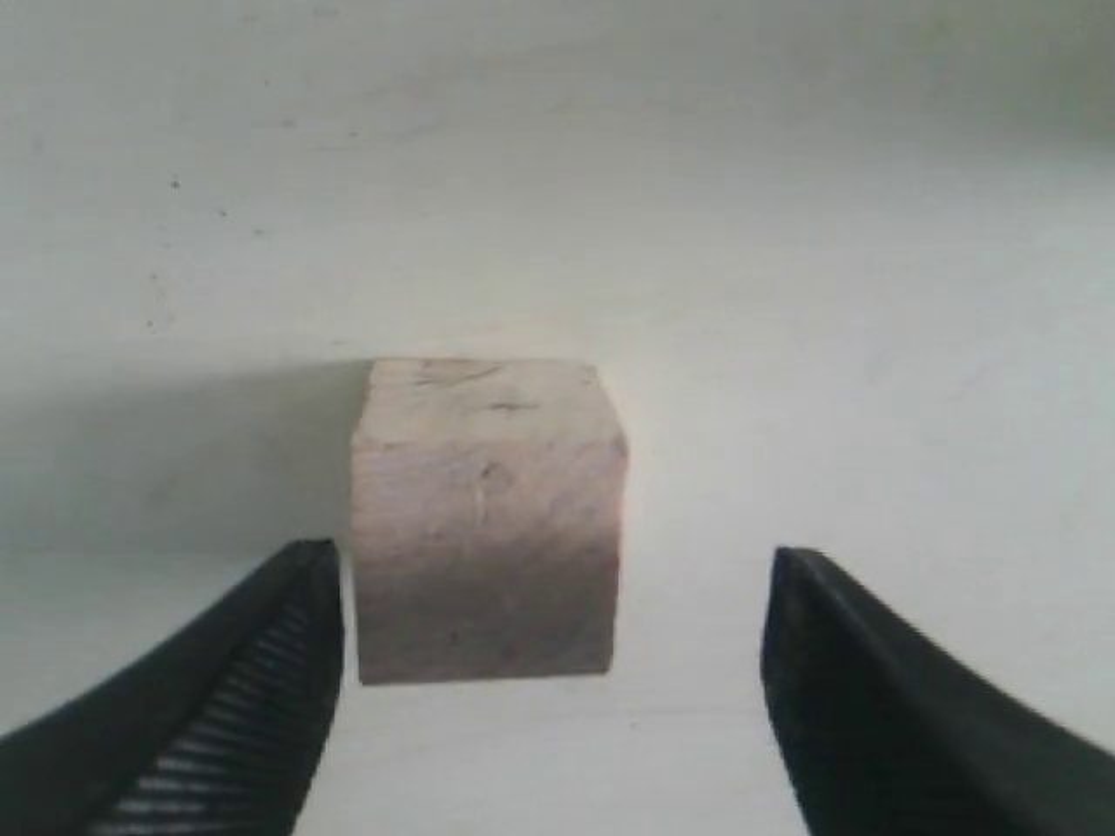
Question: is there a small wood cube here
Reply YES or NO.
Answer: YES

